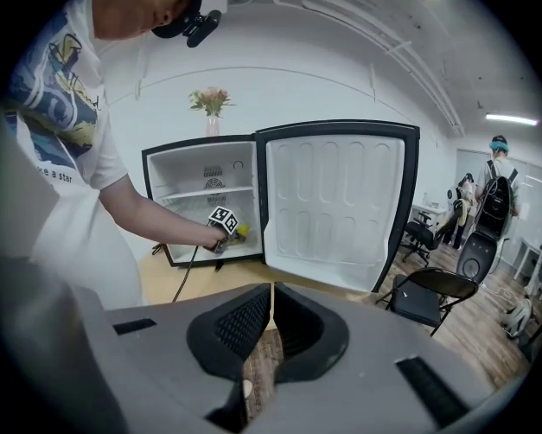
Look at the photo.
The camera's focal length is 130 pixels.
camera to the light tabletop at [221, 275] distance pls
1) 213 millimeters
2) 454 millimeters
2

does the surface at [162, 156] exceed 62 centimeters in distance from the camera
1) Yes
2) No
2

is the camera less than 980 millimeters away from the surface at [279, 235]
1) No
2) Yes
2

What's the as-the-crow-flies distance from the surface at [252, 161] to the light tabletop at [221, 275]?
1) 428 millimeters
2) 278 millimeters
1

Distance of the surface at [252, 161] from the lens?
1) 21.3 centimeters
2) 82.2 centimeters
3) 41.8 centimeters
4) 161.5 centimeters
3

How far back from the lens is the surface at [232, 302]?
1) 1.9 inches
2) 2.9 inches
2

